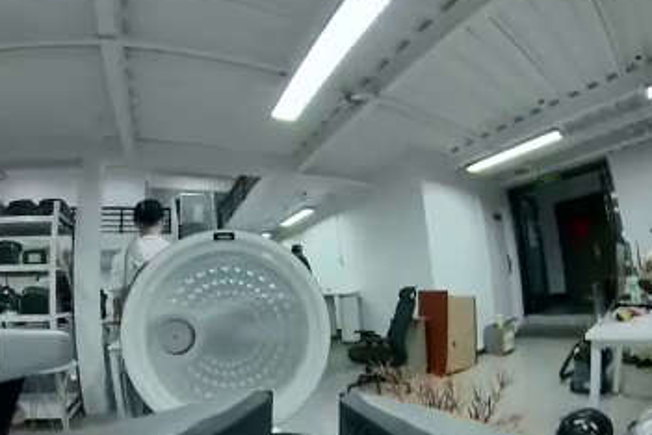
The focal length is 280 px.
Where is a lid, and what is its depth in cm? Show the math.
Pixel: (221, 326)
Edges: (121, 317), (329, 329)
Size in the image = √((329 - 121)² + (329 - 317)²) = 208 px
Physical size ≈ 26.8 cm
Depth = focal length · physical size / size in the image = 280 · 26.8 / 208 = 36.1 cm
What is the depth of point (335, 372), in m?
3.40
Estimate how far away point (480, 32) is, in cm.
153.6
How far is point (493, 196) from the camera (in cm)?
393.4
